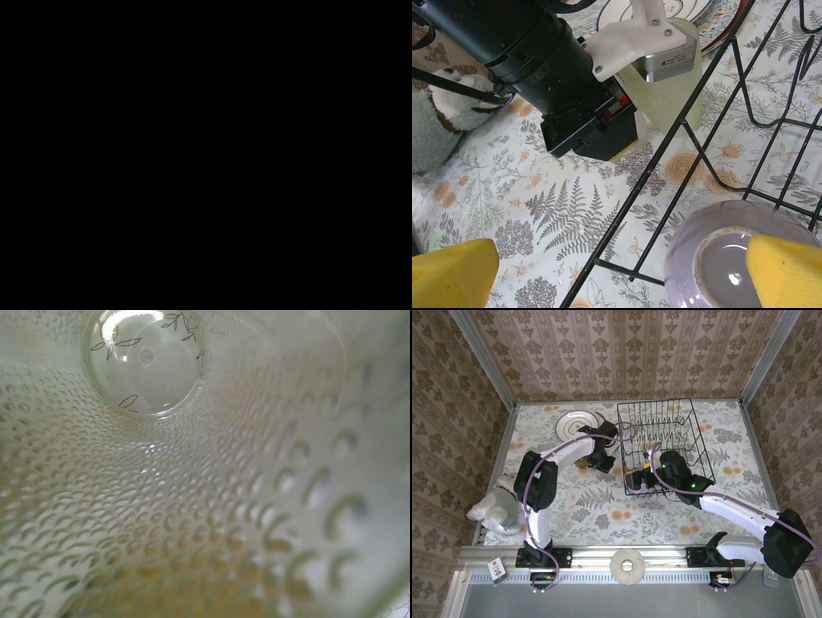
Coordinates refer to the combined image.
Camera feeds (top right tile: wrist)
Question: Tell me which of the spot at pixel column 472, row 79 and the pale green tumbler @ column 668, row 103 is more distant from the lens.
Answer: the spot at pixel column 472, row 79

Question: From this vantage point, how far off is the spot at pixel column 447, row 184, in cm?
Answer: ~45.0 centimeters

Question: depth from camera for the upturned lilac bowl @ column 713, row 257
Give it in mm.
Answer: ~151 millimeters

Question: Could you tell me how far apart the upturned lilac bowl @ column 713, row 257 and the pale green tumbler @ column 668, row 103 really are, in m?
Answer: ~0.145 meters

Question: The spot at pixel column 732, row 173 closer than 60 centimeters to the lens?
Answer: yes

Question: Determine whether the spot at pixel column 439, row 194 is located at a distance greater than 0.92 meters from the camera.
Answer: no

